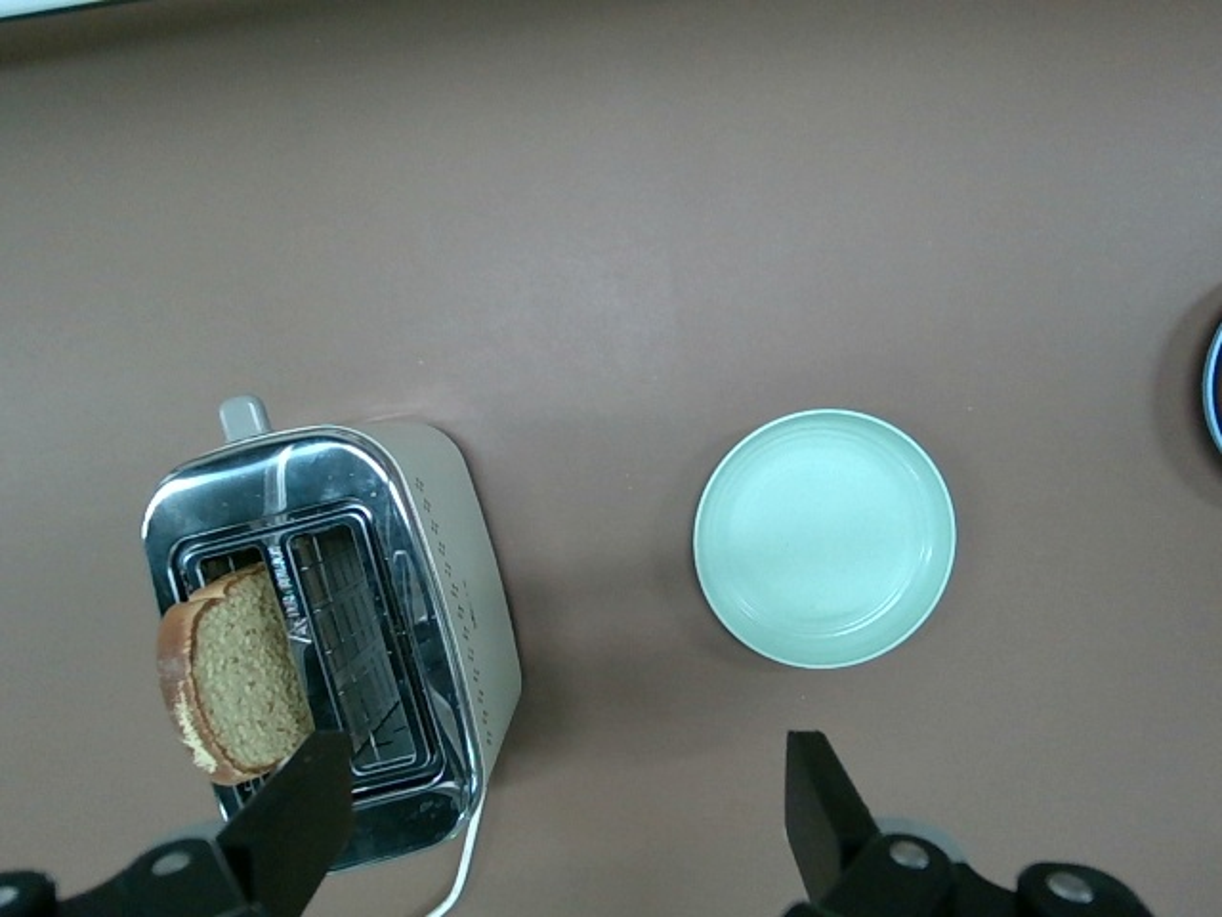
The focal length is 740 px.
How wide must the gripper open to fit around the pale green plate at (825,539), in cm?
20.1 centimetres

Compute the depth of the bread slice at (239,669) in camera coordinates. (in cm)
38.7 centimetres

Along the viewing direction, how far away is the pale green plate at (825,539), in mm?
575 millimetres

